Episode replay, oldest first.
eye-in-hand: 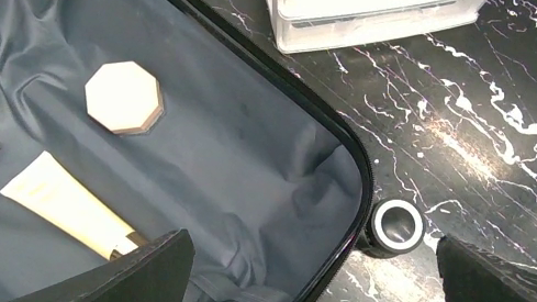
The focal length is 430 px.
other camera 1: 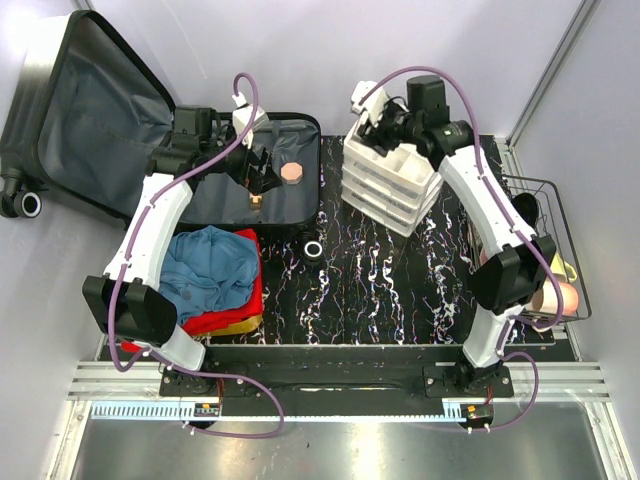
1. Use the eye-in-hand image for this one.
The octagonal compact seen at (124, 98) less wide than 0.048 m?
Nope
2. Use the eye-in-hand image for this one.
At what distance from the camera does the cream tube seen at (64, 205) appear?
~0.389 m
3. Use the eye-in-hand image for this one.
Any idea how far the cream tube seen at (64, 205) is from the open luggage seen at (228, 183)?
~0.150 m
